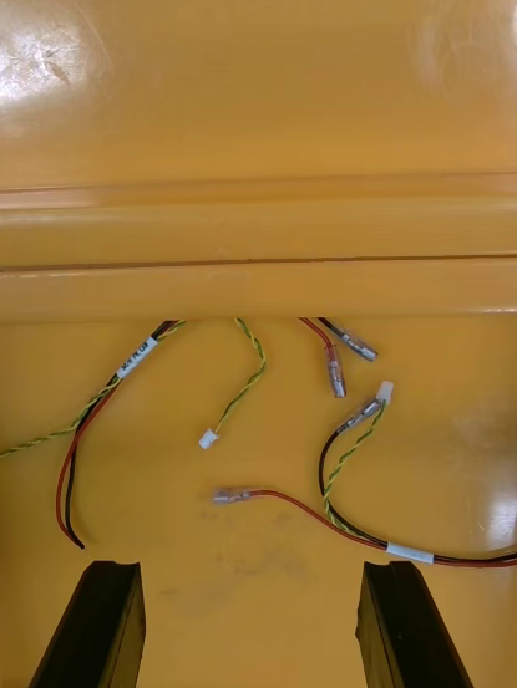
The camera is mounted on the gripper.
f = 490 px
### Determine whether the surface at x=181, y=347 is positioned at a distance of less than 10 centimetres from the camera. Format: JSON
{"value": false}

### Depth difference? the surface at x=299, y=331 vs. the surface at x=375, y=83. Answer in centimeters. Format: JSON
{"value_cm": 3.0}

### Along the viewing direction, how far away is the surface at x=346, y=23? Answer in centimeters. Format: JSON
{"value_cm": 16.6}

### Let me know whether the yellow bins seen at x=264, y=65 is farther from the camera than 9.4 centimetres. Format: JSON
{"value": true}

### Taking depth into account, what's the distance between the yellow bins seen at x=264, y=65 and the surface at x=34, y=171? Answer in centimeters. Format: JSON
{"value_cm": 9.6}

